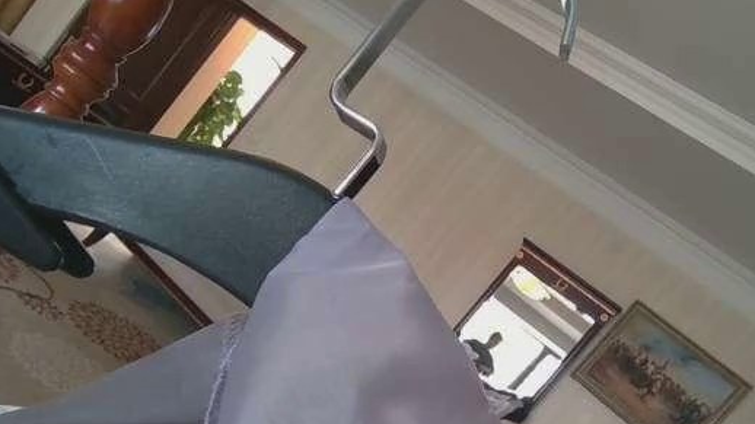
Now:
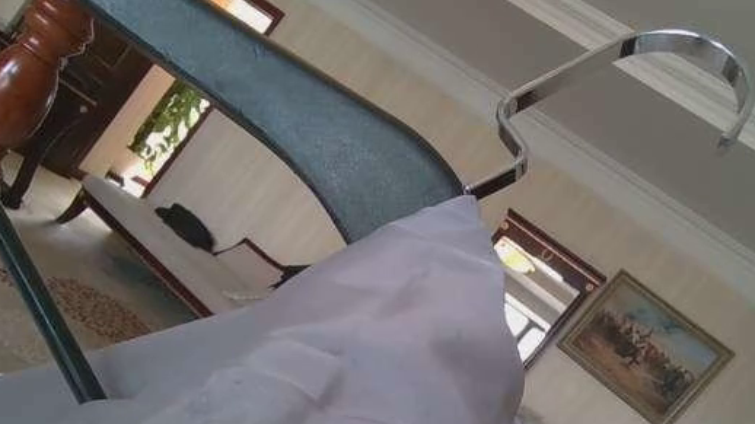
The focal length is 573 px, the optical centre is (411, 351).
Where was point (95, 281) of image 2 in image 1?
[115, 304]
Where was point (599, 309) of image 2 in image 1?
[614, 339]
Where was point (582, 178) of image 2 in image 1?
[597, 209]
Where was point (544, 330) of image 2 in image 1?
[560, 357]
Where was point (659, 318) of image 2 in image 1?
[675, 349]
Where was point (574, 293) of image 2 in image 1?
[589, 322]
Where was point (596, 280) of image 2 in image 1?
[611, 310]
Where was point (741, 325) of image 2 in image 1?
out of view
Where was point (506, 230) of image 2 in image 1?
[521, 259]
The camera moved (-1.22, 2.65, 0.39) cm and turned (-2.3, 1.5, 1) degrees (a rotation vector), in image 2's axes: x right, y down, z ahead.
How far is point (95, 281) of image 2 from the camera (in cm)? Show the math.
Match in image 1: (115, 304)
Lens distortion: small
With the camera's turn undone = (115, 304) rotated by (2.3, -1.5, -1) degrees = (94, 285)
Disparity in y = 285 - 281 = 4 px, too small to triangulate
Depth by eye ≈ 324.5 cm
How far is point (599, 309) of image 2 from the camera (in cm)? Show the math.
Match in image 1: (614, 339)
Lens distortion: small
With the camera's turn undone = (614, 339) rotated by (2.3, -1.5, -1) degrees = (597, 313)
Disparity in y = 313 - 309 = 4 px, too small to triangulate
Depth by eye ≈ 350.5 cm
